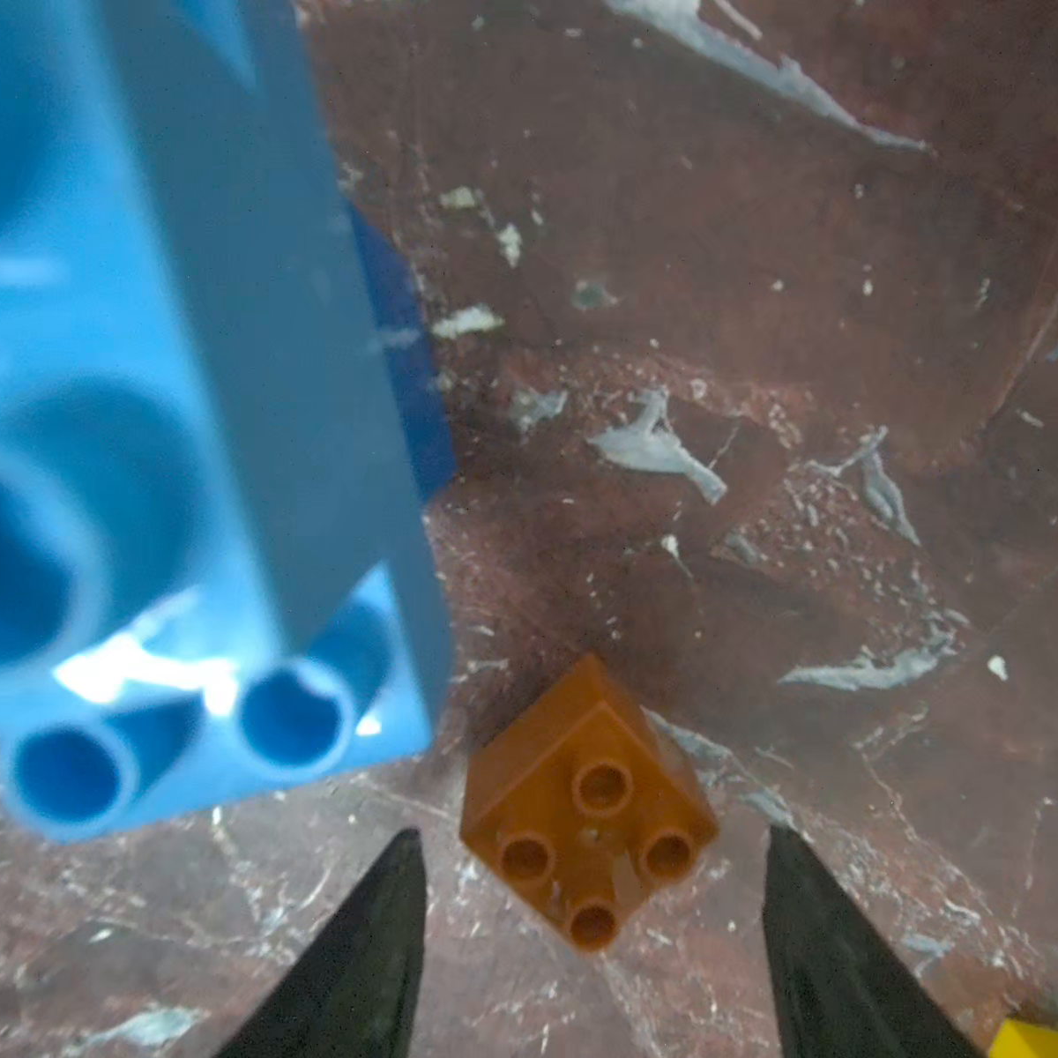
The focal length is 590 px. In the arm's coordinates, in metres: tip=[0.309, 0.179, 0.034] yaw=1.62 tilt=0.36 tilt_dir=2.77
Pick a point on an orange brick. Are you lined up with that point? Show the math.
Orange brick: at (586, 817)
Going straight down, the gripper lands at: (597, 858)
Offset right in the image ≈ -0.002 m
Offset up in the image ≈ 0.007 m
Image right, in the arm's axes = (cos(yaw), sin(yaw)) = (cos(1.62), sin(1.62)) = (-0.049, 0.999)
Image up, in the arm's axes = (-sin(yaw), cos(yaw)) = (-0.999, -0.049)
Move = offset right · image right + offset up · image up = -0.002 · (-0.049, 0.999) + 0.007 · (-0.999, -0.049) = (-0.007, -0.002) m
New position = tip + move = (0.309, 0.179) + (-0.007, -0.002) = (0.302, 0.177) m
Distance to move = √((-0.007)² + (-0.002)²) = 0.007 m
Lined up (within 0.02 m)? 0.007 < 0.02, so yes
